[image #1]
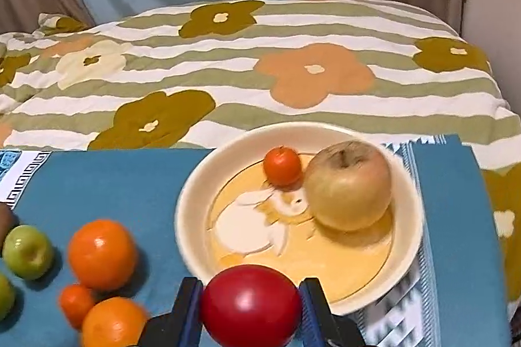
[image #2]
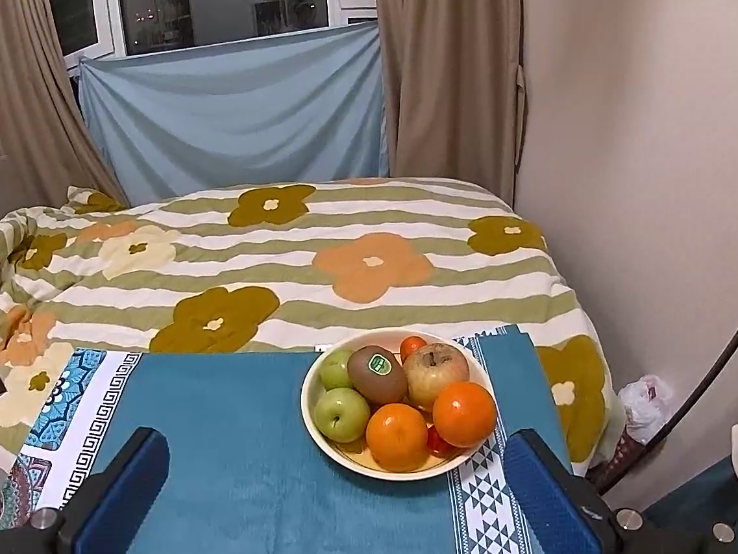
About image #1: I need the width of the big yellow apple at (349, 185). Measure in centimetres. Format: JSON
{"result_cm": 6.7}
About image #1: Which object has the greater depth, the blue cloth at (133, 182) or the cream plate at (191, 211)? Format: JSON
{"result": "blue cloth"}
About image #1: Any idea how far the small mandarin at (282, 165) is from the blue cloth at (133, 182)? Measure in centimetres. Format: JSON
{"result_cm": 16.8}
